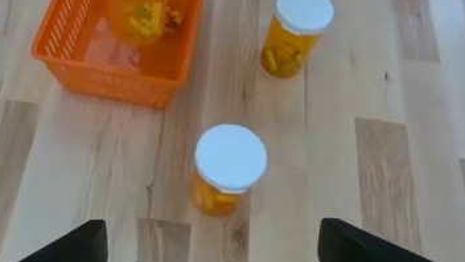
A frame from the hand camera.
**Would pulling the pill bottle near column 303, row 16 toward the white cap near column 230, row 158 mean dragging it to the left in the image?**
Yes

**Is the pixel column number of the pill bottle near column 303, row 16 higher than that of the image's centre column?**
Yes

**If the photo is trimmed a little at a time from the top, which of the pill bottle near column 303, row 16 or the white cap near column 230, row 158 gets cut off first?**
The pill bottle

